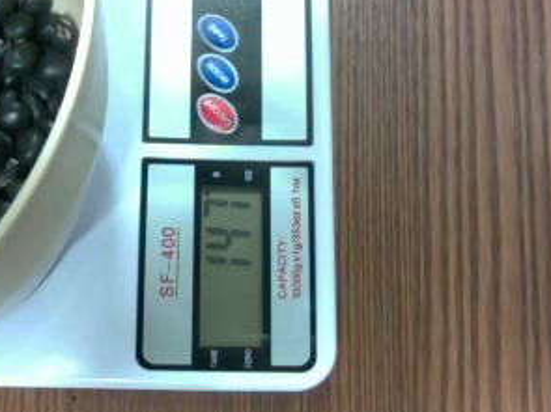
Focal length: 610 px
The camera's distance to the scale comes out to 7.5 inches.
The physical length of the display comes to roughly 2.0 inches.
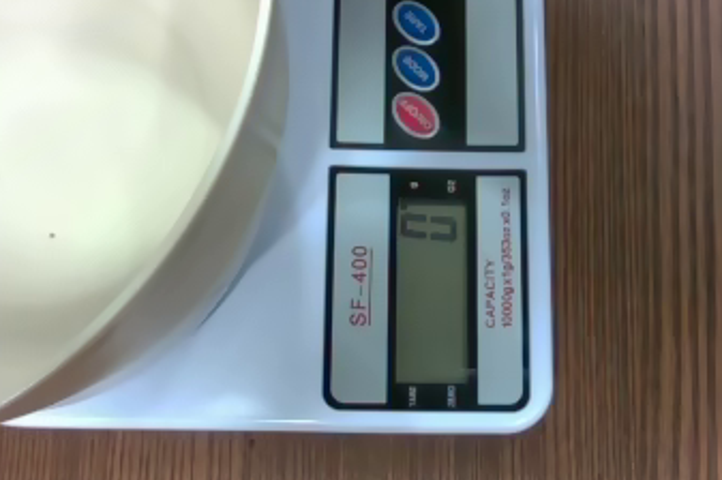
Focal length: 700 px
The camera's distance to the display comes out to 7.7 inches.
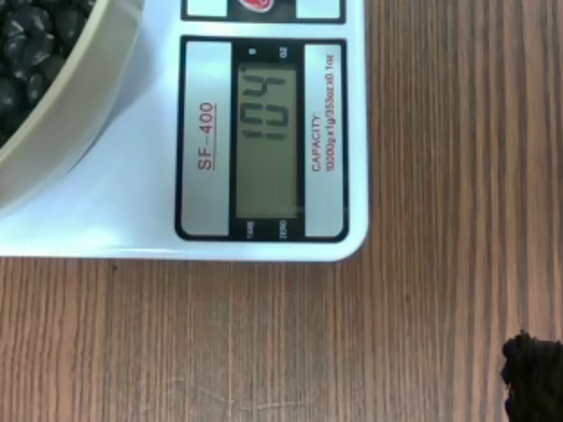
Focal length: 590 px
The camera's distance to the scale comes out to 7.5 inches.
